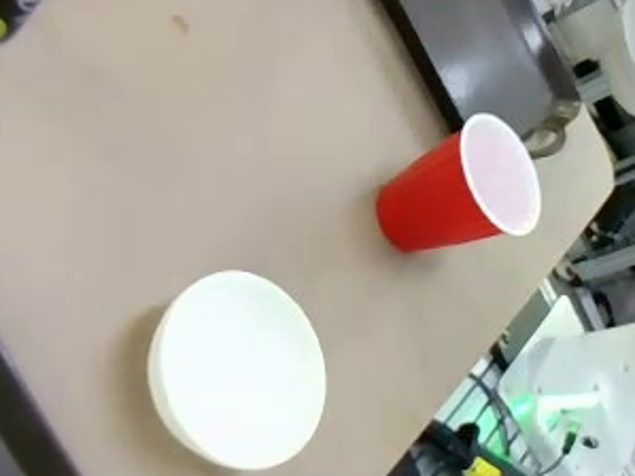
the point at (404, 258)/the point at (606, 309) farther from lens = point at (606, 309)
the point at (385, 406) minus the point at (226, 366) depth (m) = 0.136
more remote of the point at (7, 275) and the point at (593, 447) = point at (593, 447)
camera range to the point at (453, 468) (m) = 0.796
